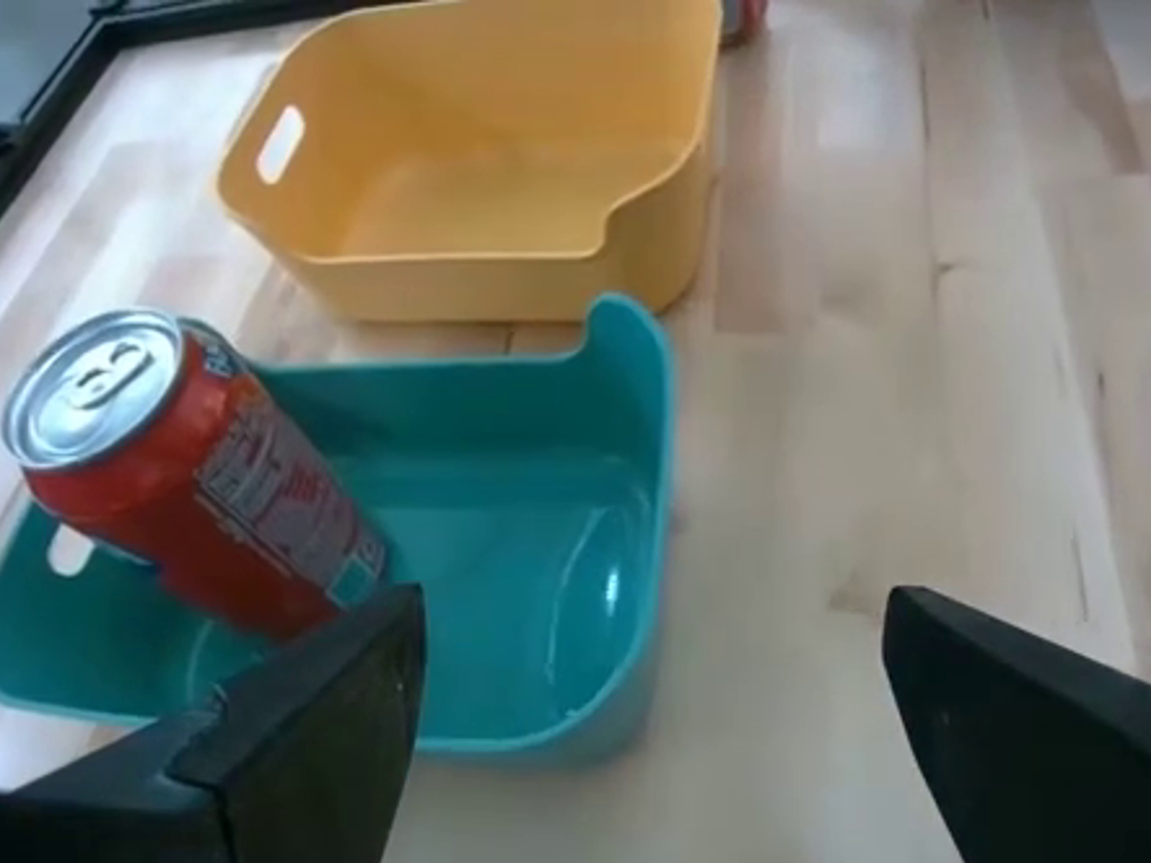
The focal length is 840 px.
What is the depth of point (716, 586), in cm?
29.0
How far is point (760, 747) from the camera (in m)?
0.26
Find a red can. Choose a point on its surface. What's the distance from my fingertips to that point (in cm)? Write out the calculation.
Where the fingertips would meet: pixel (660, 623), depth ≈ 11.0 cm
Red can: pixel (169, 462), depth ≈ 21.7 cm
Ahead = object depth − fingertip depth = 21.7 − 11.0 = 10.7 cm
Right of the fingertips ≈ -11.7 cm
Down from the fingertips ≈ -2.3 cm
Total distance = √(ahead² + right² + down²) = √(10.7² + (-11.7)² + (-2.3)²) = 16.0 cm
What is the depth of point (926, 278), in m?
0.34
